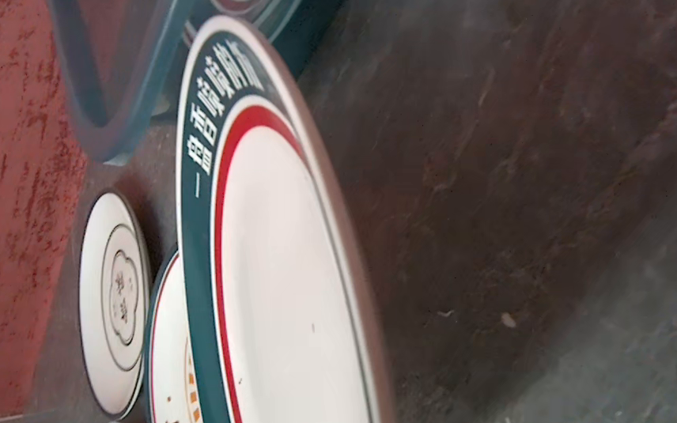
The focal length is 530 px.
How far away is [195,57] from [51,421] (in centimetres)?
70.3

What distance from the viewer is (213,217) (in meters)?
0.180

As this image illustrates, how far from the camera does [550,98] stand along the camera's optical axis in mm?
170

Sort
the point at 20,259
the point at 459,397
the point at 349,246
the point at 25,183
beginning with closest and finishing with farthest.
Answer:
the point at 349,246
the point at 459,397
the point at 25,183
the point at 20,259

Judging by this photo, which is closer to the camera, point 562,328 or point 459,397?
point 562,328

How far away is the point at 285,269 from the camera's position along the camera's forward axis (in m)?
0.146

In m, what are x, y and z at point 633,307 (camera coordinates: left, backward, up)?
(-0.086, -0.145, -0.026)

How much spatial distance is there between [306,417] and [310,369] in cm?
1.4

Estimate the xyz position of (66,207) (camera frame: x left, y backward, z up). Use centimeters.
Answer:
(32.3, -67.8, 0.1)

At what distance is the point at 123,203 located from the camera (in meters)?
0.445

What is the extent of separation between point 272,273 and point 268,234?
0.010 meters

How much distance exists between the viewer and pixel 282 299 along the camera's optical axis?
15.1 cm

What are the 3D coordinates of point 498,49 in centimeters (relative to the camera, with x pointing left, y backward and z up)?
(-5.7, -18.8, 5.3)

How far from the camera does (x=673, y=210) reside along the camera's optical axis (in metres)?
0.138

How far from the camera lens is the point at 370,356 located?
0.256ft

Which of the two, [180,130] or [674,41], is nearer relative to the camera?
[674,41]

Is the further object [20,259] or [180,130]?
[20,259]

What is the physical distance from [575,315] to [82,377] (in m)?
0.578

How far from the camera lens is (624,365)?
0.146 metres

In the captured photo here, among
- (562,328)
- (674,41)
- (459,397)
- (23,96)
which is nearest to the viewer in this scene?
(674,41)

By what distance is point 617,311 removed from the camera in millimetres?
148

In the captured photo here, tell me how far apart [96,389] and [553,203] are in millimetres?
470

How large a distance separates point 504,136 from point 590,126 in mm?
31
